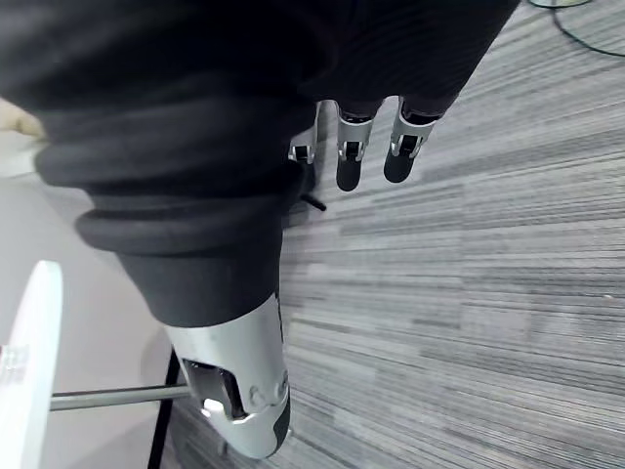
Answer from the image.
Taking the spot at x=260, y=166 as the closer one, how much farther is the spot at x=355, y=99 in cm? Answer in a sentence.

Taking the spot at x=260, y=166 as the reference, the spot at x=355, y=99 is farther away by 2.5 centimeters.

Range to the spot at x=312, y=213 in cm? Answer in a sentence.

The estimated depth of the spot at x=312, y=213 from the camera is 92.2 centimeters.

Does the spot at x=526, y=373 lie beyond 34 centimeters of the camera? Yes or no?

yes

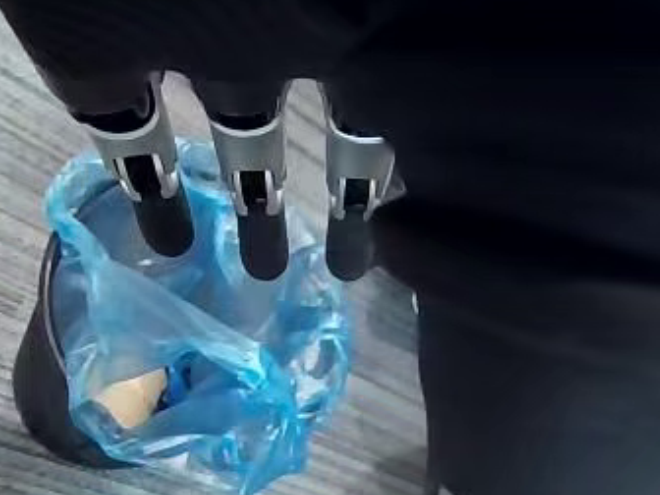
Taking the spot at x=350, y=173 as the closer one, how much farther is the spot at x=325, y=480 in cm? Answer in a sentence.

Taking the spot at x=350, y=173 as the reference, the spot at x=325, y=480 is farther away by 52.5 centimeters.

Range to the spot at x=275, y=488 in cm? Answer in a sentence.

The estimated depth of the spot at x=275, y=488 from the camera is 64.2 centimeters.

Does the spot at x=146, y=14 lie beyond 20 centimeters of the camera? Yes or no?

no

